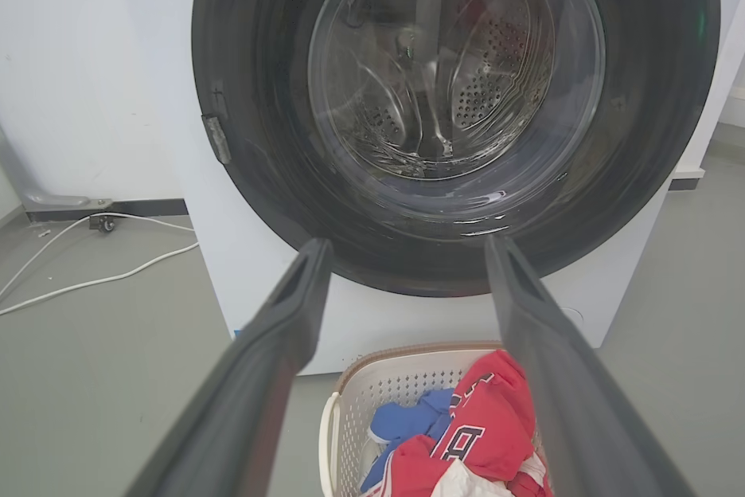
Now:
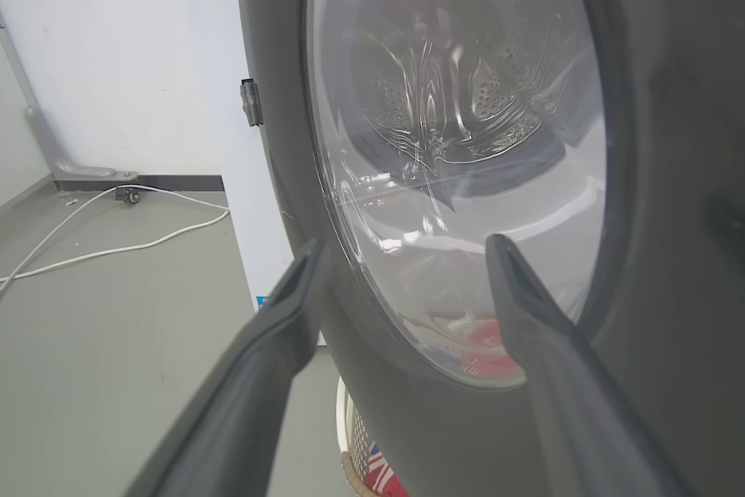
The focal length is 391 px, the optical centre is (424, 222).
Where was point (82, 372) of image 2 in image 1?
[56, 417]
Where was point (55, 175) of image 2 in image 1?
[26, 206]
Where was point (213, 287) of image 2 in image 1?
[192, 318]
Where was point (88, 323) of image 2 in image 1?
[62, 363]
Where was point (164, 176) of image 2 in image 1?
[138, 201]
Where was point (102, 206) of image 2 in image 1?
[76, 236]
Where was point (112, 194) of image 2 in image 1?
[86, 223]
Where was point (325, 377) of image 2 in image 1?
[311, 409]
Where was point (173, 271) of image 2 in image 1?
[151, 302]
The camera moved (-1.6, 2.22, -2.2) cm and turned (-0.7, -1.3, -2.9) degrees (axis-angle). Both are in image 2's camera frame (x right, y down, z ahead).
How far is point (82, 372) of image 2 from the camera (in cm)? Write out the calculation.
In image 1: (56, 417)
Lens distortion: too large to triangulate
Estimated depth ≈ 63.1 cm
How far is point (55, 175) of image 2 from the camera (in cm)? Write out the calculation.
In image 1: (26, 206)
Lens distortion: too large to triangulate
Estimated depth ≈ 102.4 cm
